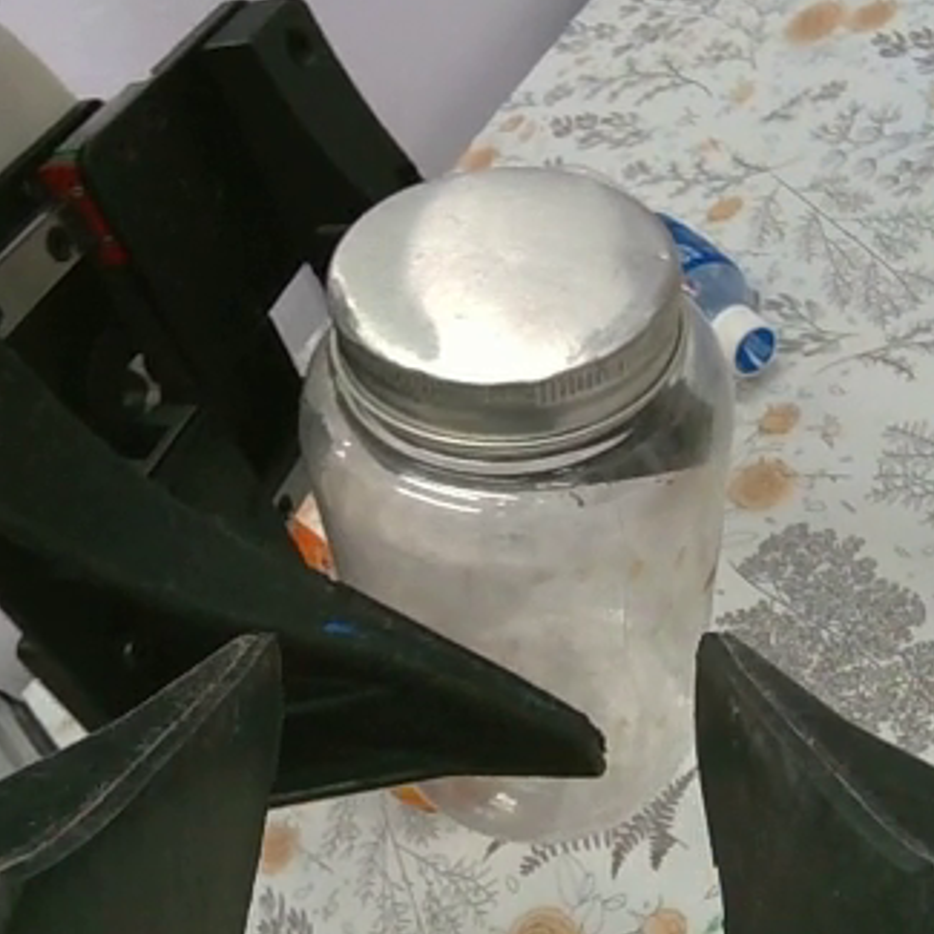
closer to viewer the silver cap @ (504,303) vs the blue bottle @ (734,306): The silver cap
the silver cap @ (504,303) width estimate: 5.0 centimeters
